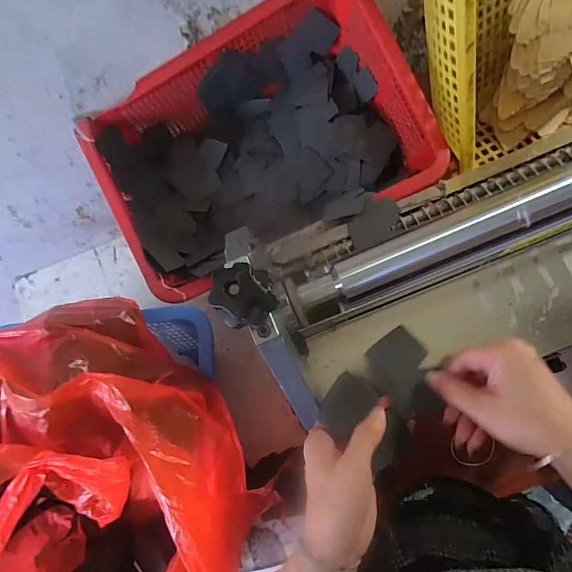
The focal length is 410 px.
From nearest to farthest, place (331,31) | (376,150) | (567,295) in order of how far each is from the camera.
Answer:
(567,295), (376,150), (331,31)

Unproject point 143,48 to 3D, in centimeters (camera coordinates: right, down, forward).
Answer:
(-16.7, -27.7, 54.5)

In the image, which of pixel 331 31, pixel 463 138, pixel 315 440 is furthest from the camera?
pixel 331 31

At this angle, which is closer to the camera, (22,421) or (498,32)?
(22,421)

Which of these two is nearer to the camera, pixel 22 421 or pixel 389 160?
pixel 22 421

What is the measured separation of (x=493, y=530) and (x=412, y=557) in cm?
9.6

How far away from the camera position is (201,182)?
0.605 meters

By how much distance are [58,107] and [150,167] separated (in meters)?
0.121

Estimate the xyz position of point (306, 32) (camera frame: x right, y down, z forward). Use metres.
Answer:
(0.032, -0.330, 0.591)

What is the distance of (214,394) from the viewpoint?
0.447 m

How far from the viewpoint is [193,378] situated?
17.67 inches

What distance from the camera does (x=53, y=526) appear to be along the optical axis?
438mm

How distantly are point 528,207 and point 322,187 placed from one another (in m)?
0.272

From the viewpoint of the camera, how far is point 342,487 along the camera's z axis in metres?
0.270

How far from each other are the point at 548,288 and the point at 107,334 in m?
0.439

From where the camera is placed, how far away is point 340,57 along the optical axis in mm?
605

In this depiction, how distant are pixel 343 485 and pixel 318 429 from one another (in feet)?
0.187

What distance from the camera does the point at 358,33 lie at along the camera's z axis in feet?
1.825

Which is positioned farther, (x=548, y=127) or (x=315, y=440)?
(x=548, y=127)

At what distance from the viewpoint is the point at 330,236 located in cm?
46.5

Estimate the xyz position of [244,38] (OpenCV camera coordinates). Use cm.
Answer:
(-4.8, -30.7, 57.0)

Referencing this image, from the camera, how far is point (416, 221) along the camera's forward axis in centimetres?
43.4

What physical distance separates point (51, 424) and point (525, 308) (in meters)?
0.441
